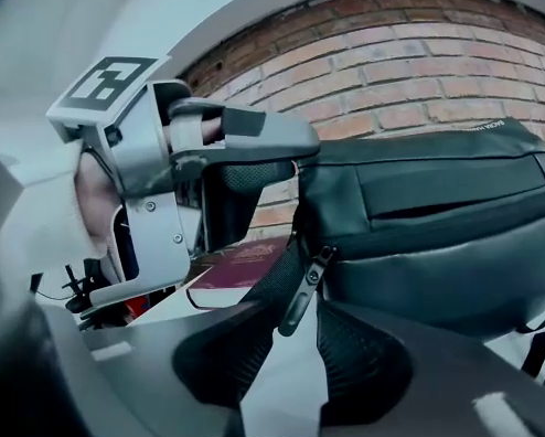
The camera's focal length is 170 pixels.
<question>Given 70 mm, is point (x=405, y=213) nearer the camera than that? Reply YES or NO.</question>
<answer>NO</answer>
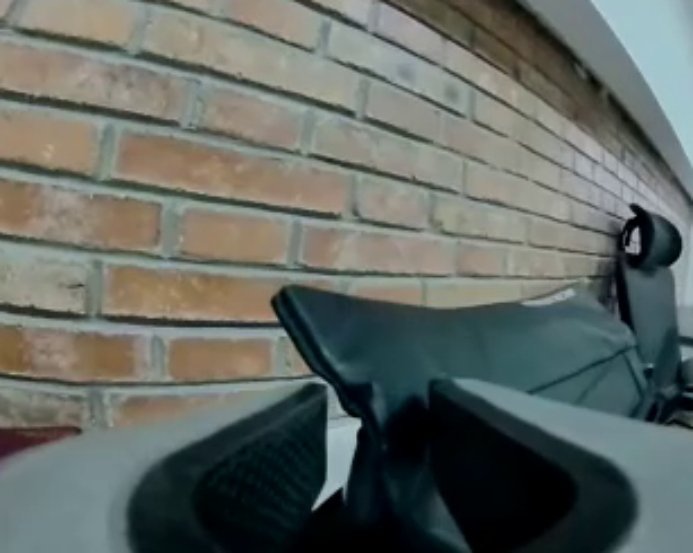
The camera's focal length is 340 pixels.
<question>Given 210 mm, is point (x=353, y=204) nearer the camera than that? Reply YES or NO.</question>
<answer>NO</answer>
